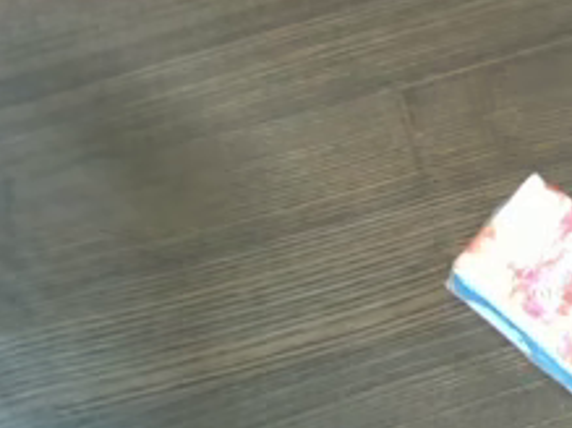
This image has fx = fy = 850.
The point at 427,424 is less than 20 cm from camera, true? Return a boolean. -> False
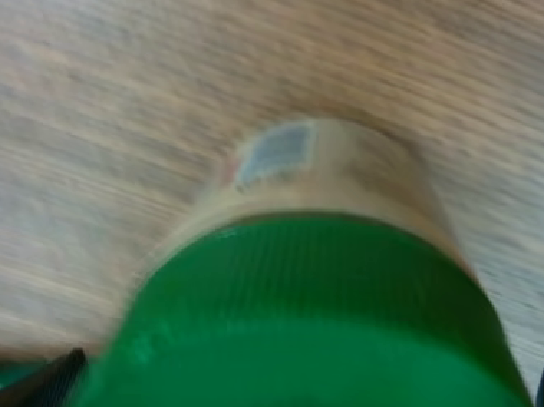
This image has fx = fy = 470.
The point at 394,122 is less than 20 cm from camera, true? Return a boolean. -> True
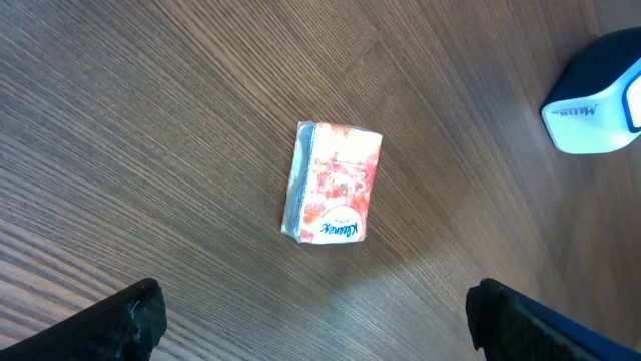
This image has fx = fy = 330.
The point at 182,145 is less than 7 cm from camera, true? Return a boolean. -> False
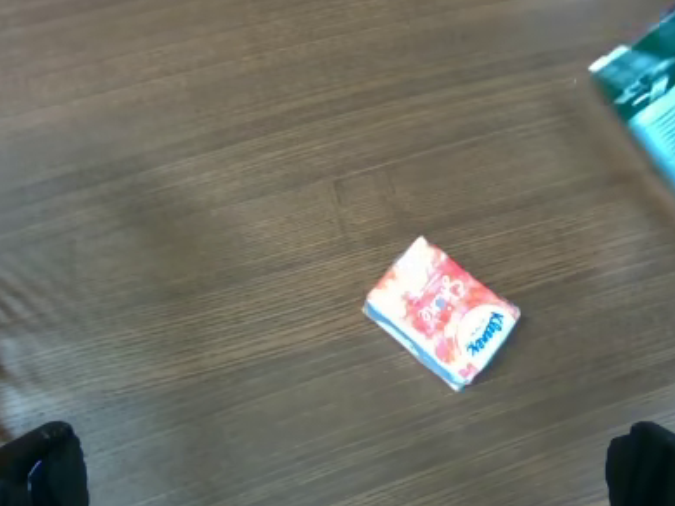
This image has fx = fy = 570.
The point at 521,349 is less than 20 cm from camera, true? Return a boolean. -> False
